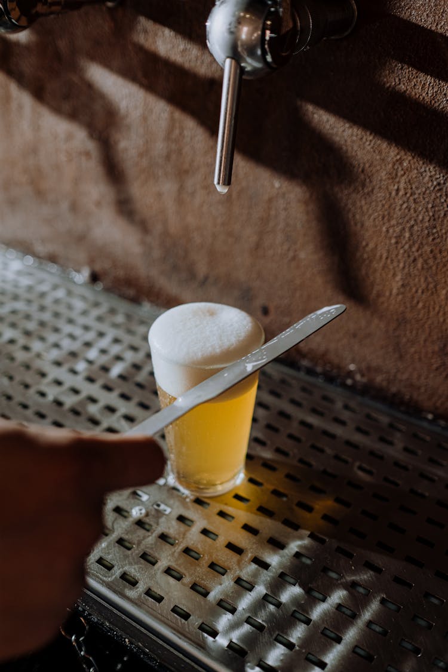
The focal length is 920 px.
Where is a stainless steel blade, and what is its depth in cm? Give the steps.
Location: (238, 370)
Edge pixels: (128, 433), (343, 306)
Span in the image = sqrt((343 - 128)^2 + (433 - 306)^2) = 250 px
True span ≈ 15.0 cm
Distance = focal length * true span / span in the image = 920 * 15.0 / 250 = 55.2 cm
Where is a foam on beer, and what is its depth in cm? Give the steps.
Location: (199, 343)
Edge pixels: (152, 364), (255, 320)
Span in the image = sqrt((255 - 152)^2 + (364 - 320)^2) = 112 px
True span ≈ 7.3 cm
Distance = focal length * true span / span in the image = 920 * 7.3 / 112 = 60.0 cm
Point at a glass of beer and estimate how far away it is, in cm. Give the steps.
Location: (217, 418)
Edge pixels: (202, 302), (211, 496)
Span in the image = sqrt((211 - 202)^2 + (496 - 302)^2) = 194 px
True span ≈ 12.8 cm
Distance = focal length * true span / span in the image = 920 * 12.8 / 194 = 60.7 cm
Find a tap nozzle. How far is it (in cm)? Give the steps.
Location: (227, 124)
Edge pixels: (221, 193), (233, 58)
Span in the image = sqrt((233 - 221)^2 + (193 - 58)^2) = 136 px
True span ≈ 8.2 cm
Distance = focal length * true span / span in the image = 920 * 8.2 / 136 = 55.5 cm
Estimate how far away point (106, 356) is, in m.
0.786
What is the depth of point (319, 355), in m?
0.776
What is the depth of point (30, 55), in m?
0.803
